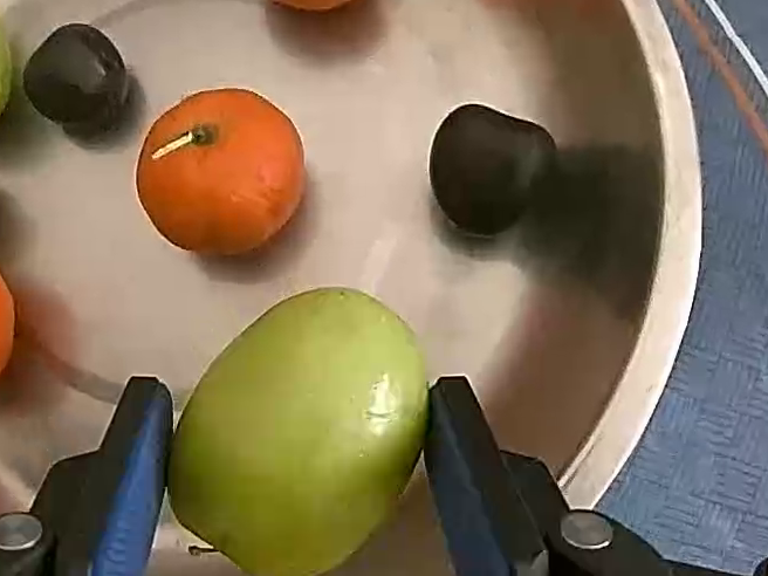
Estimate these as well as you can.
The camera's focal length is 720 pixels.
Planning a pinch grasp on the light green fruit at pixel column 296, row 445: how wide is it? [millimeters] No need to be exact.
36 millimetres.
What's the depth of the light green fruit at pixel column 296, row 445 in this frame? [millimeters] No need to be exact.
100 millimetres.
